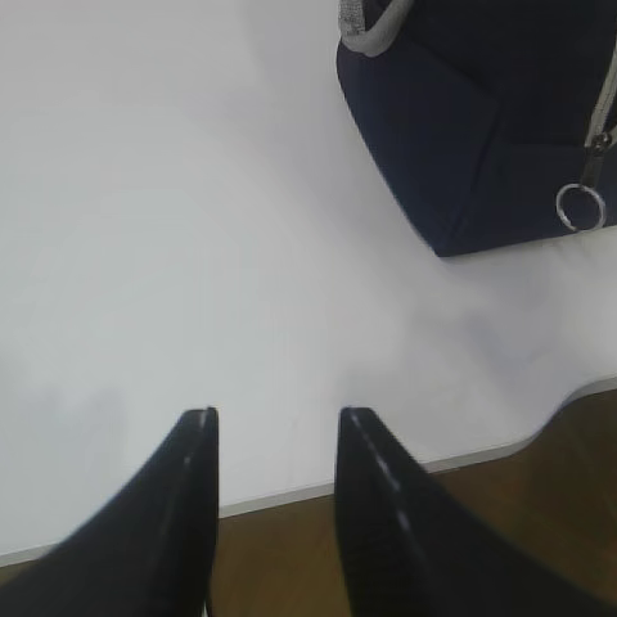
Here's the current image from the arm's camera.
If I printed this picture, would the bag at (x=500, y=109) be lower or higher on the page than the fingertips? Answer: higher
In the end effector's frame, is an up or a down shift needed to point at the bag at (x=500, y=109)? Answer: up
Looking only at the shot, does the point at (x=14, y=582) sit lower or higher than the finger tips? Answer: lower
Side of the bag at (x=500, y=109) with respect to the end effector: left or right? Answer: right
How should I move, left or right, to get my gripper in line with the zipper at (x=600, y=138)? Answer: right
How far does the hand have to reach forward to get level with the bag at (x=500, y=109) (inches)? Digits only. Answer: 9.2
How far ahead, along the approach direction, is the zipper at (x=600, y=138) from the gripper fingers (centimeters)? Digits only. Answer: 24.7
